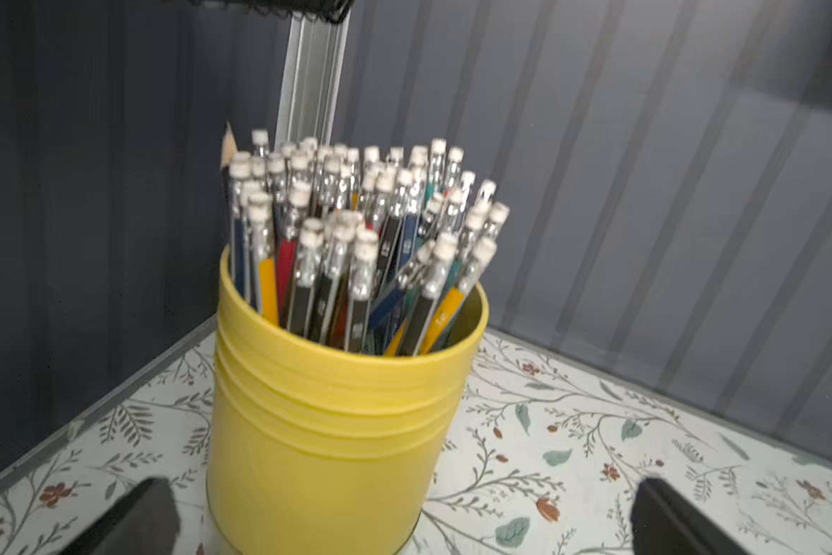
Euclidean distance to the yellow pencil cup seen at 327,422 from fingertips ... 7.7cm
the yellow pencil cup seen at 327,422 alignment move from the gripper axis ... 2.5cm to the left / 4.3cm down
